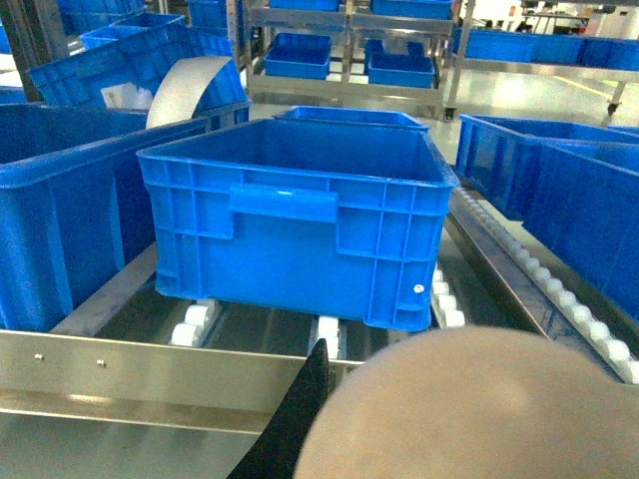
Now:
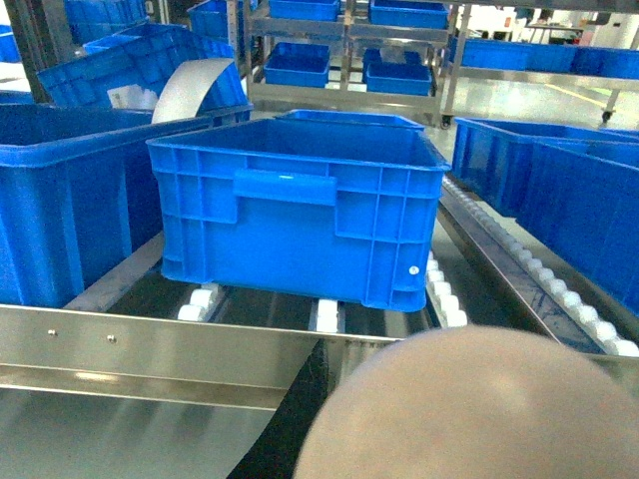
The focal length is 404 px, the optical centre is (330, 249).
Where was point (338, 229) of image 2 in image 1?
[340, 246]
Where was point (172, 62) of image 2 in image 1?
[167, 60]
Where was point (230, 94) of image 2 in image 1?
[228, 91]
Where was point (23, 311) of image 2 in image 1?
[7, 336]
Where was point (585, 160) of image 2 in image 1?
[597, 166]
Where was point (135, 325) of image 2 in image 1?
[125, 350]
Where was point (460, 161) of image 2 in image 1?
[464, 159]
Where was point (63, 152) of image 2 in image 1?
[46, 168]
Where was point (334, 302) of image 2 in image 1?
[336, 320]
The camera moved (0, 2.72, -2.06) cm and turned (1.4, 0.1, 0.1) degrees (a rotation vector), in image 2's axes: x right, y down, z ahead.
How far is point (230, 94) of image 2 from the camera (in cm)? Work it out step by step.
In image 1: (228, 91)
Lens distortion: small
With the camera's turn undone = (228, 91) rotated by (-1.4, -0.1, -0.1) degrees = (228, 102)
Shift in y = 102 − 94 = 8 px, too small to triangulate
Depth by eye ≈ 103.2 cm
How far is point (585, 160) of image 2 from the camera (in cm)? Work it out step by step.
In image 1: (597, 166)
Lens distortion: small
With the camera's turn undone = (597, 166) rotated by (-1.4, -0.1, -0.1) degrees = (595, 176)
Shift in y = 176 − 160 = 16 px
Pixels from centre = 176 − 249 = -73 px
Depth = (focal length × move down − pixels from centre × move ahead) / shift = (404 × 2.72 − (-73) × (-2.06)) / 16 = (1098.88 − 150.38) / 16 = 948.5 / 16 = 59.3 cm
